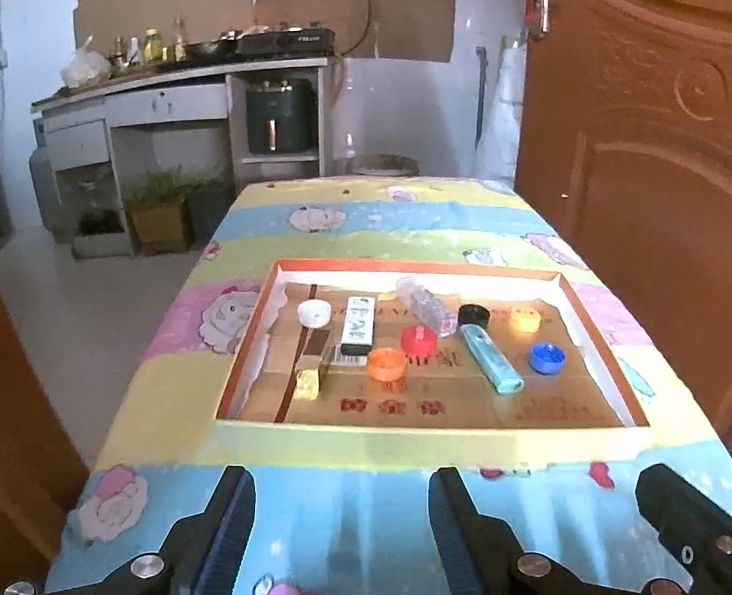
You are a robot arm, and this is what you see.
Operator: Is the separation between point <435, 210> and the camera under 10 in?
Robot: no
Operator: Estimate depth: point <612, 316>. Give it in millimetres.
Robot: ~448 mm
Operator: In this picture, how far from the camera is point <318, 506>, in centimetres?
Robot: ~25.2 cm
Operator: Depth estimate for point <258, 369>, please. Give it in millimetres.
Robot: ~357 mm
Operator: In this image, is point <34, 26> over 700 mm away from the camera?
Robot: yes
